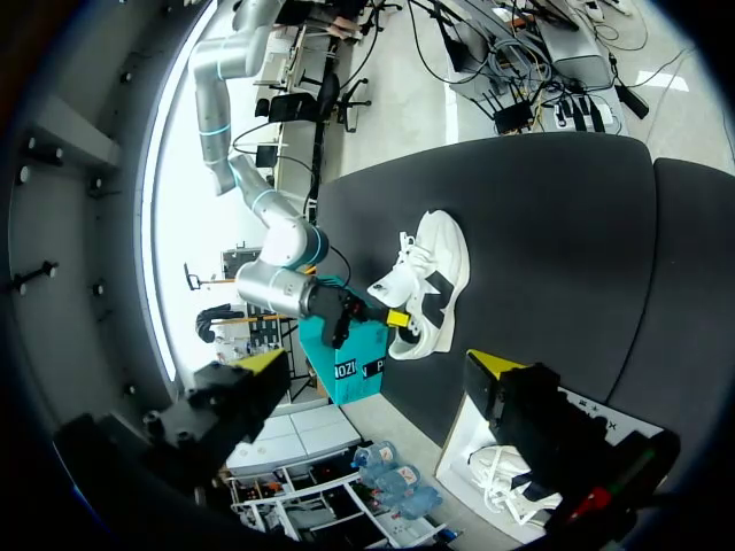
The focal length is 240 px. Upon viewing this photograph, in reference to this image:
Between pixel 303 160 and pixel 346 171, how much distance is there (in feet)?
3.428

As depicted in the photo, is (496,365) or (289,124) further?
(289,124)

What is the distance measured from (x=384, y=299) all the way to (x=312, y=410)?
11.580ft

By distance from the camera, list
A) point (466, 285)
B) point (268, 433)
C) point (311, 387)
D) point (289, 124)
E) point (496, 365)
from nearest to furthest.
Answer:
point (496, 365) → point (466, 285) → point (268, 433) → point (289, 124) → point (311, 387)

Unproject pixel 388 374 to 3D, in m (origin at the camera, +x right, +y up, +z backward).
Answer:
(0.047, -0.313, -0.673)

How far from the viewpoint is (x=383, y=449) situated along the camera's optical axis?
201.8cm

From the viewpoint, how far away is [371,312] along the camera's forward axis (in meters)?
0.433

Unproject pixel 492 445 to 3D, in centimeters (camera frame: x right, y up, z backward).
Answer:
(23.4, -34.6, -33.8)

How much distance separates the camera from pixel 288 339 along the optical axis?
344.6 centimetres

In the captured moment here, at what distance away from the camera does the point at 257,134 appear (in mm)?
2614

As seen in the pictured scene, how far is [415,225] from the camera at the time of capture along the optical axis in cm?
54.4

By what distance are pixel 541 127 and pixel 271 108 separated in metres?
2.515

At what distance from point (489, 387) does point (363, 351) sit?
23.27 inches

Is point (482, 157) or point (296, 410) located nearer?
point (482, 157)

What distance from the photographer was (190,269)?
2.605m

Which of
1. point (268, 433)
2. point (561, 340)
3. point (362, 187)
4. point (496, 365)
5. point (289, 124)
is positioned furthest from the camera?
point (289, 124)

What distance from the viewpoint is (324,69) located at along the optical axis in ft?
9.035

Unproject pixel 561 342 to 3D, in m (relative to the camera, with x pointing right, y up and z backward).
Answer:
(0.277, -0.107, -0.265)

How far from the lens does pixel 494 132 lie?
39.95 inches

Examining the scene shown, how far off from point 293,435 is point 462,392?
3086mm

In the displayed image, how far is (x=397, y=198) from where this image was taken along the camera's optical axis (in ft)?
1.946

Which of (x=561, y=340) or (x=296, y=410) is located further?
(x=296, y=410)

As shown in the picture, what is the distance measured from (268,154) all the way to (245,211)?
819 millimetres
